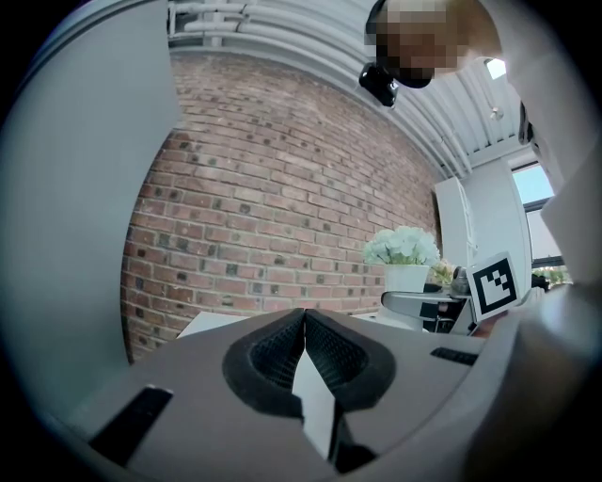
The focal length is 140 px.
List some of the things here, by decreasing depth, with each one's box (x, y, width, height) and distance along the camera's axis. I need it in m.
1. white flower pot: [385, 265, 45, 28]; 0.187 m
2. white flower bouquet: [363, 226, 77, 40]; 0.183 m

